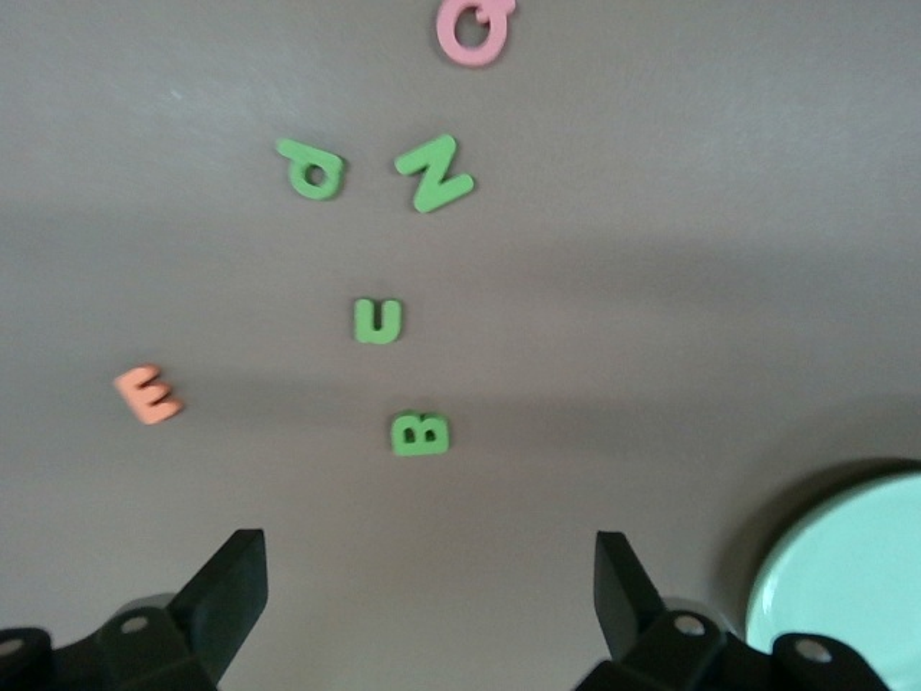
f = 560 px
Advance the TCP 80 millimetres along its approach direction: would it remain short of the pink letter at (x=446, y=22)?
Yes
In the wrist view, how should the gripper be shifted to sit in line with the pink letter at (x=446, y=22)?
Right 2 millimetres and up 207 millimetres
